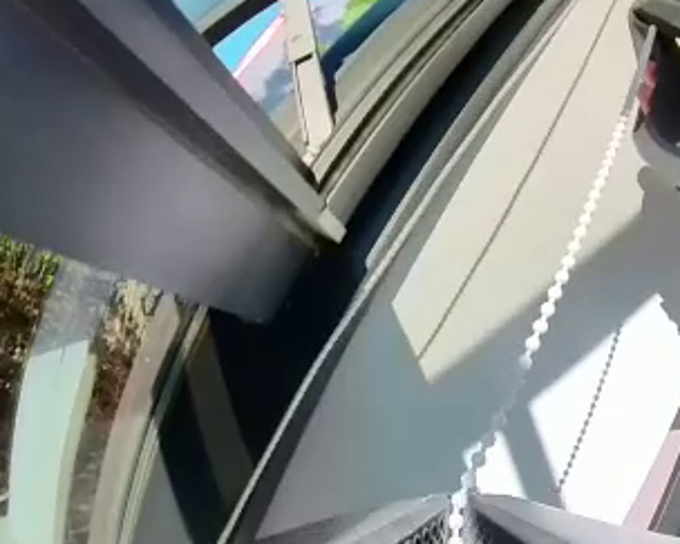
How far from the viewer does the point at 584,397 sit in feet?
0.578

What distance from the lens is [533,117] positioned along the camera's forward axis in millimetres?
263

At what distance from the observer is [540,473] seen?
0.172 meters

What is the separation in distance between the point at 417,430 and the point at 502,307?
0.109 metres

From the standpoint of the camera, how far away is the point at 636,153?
0.701 ft

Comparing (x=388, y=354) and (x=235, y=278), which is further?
(x=388, y=354)

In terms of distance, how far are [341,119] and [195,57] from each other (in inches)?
5.25

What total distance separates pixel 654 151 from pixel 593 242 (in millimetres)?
87

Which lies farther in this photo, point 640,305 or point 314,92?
point 314,92

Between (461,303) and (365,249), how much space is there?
0.080 metres

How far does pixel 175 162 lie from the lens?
0.151 meters

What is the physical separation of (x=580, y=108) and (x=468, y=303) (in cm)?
21.5

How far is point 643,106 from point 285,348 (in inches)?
11.07

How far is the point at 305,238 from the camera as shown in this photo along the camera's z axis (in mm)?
243

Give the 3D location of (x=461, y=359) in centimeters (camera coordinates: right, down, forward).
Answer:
(8.4, 6.1, 22.1)

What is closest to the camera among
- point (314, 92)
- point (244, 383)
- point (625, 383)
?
point (625, 383)

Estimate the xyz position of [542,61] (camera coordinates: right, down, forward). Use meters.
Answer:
(0.185, -0.223, 0.281)

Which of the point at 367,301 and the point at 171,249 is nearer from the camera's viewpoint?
the point at 171,249

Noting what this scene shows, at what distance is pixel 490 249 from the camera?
23.9 centimetres

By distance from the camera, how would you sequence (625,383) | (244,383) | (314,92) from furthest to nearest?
1. (314,92)
2. (244,383)
3. (625,383)

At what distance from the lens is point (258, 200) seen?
7.76 inches

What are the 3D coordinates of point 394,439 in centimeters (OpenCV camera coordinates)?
(3.5, 12.0, 22.2)

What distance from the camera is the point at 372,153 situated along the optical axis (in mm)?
234
